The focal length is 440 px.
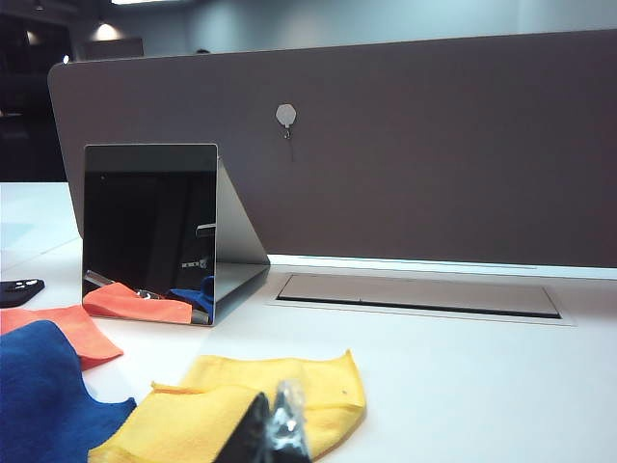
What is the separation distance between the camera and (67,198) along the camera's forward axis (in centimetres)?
136.8

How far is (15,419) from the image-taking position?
33.2 cm

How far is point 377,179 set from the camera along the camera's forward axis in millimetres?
672

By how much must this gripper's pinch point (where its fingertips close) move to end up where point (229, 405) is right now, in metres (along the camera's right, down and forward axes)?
(-0.062, 0.110, 0.273)

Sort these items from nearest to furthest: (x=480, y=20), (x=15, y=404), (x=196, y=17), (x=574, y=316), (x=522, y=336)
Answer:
(x=15, y=404), (x=522, y=336), (x=574, y=316), (x=480, y=20), (x=196, y=17)

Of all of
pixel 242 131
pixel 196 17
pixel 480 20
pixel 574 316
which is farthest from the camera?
pixel 196 17

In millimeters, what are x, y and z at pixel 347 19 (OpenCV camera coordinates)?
(282, -1770, 3708)

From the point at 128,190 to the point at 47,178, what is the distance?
1.65 m

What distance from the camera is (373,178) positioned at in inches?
26.49

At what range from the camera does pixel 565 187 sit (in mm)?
620

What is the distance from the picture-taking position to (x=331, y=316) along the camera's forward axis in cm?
57.2

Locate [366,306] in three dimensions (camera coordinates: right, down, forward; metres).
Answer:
(0.072, 0.104, 0.595)

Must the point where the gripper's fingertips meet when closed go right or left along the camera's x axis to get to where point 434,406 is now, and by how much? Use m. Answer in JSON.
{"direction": "right", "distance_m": 0.118}

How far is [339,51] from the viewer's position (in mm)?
625

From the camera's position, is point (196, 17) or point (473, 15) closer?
point (473, 15)

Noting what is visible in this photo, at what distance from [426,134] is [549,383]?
1.183 ft

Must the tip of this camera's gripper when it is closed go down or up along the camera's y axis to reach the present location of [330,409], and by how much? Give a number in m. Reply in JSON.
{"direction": "down", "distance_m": 0.116}

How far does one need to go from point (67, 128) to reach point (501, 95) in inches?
27.35

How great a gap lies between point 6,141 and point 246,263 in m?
1.76

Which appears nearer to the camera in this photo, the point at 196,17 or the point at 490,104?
the point at 490,104

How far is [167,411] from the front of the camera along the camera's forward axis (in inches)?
14.63

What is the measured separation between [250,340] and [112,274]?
22.2cm

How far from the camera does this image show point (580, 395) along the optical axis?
0.41 meters

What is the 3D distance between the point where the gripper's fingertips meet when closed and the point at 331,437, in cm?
29.2

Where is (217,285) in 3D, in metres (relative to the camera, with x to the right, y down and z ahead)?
(-0.134, 0.077, 0.606)

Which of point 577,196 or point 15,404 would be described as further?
point 577,196

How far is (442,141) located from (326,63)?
0.20 m
